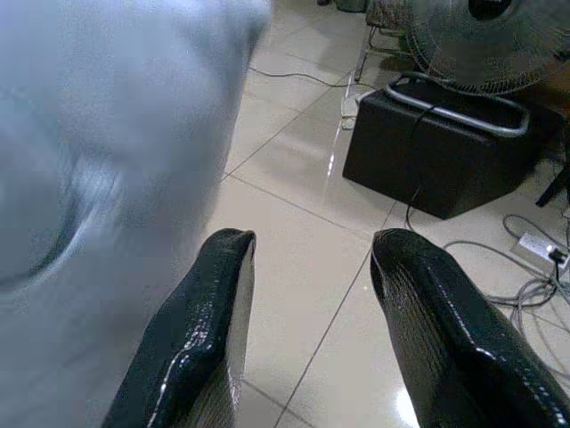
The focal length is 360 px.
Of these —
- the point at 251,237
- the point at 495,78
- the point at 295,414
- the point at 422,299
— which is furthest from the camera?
the point at 495,78

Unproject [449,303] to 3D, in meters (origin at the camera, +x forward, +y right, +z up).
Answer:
(0.063, 0.029, -0.016)

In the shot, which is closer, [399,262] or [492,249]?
[399,262]

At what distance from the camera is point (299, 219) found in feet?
3.523

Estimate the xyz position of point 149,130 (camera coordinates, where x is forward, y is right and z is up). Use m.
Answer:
(0.148, -0.056, 0.034)

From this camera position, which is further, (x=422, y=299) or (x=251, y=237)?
(x=251, y=237)

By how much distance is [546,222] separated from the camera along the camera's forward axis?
1128 millimetres

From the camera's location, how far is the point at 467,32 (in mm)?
877

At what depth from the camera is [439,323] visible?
62 millimetres

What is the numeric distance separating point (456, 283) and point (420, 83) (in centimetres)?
113.5

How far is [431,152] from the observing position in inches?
39.31

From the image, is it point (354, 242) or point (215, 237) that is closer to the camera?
point (215, 237)

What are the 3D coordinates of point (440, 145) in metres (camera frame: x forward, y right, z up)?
(0.974, 0.420, 0.180)

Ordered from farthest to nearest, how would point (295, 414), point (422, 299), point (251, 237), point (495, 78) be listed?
point (495, 78), point (295, 414), point (251, 237), point (422, 299)

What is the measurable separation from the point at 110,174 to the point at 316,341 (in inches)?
30.38

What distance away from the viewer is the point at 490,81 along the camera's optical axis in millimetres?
907

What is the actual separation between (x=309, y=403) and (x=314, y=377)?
0.172ft

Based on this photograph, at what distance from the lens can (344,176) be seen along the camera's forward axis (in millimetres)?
1224

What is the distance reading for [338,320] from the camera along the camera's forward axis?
0.866 m

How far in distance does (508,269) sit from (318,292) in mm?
537

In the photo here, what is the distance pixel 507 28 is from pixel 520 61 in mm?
83

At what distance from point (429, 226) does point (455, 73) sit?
43.2 cm

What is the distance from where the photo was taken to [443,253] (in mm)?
76
